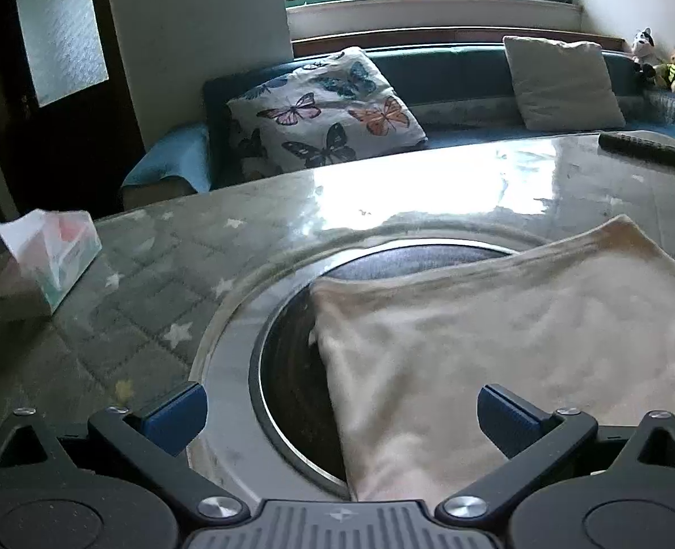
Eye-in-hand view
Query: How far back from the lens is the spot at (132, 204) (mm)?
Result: Around 1134 millimetres.
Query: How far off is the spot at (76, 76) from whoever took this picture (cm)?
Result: Around 186.1 centimetres.
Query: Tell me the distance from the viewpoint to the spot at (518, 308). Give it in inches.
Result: Around 10.6 inches.
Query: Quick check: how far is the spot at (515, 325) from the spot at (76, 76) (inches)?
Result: Around 100.0 inches.
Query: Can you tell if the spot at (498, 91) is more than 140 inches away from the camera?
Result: No.
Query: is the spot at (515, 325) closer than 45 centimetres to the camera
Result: Yes.
